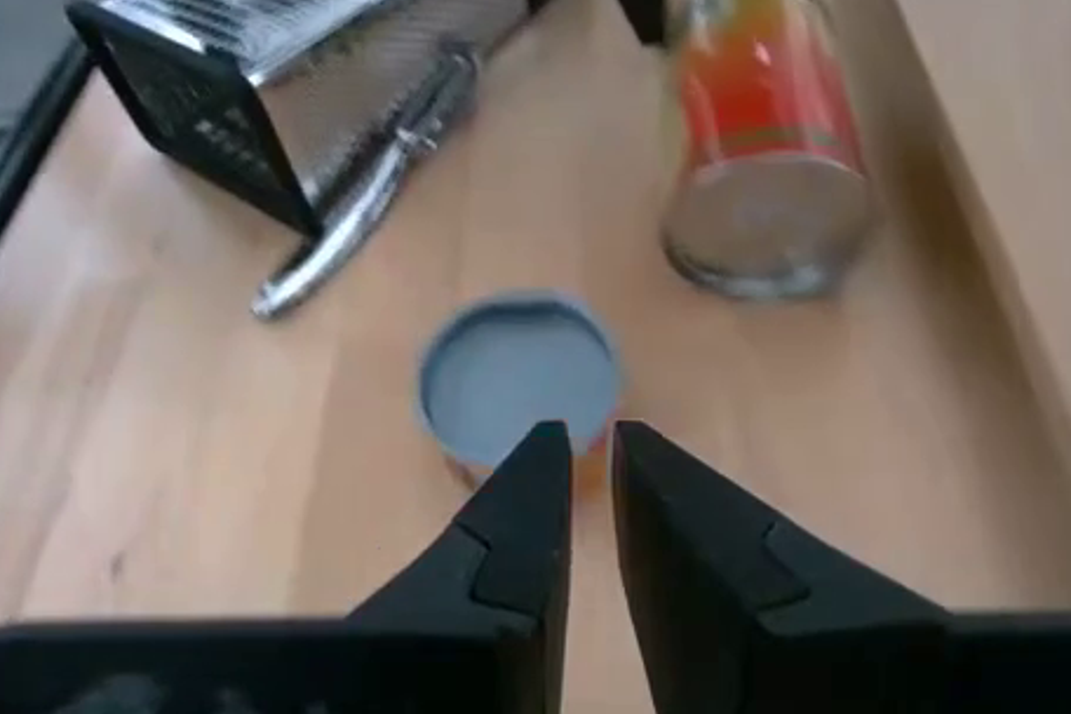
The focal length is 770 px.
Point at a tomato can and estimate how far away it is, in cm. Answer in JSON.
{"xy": [769, 214], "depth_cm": 24.4}
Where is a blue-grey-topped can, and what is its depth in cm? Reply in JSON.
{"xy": [517, 358], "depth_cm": 24.4}
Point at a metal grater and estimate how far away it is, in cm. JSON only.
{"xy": [266, 48], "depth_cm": 28.9}
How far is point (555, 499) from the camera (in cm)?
7.9
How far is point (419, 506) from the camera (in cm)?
24.9
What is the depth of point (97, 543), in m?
0.26
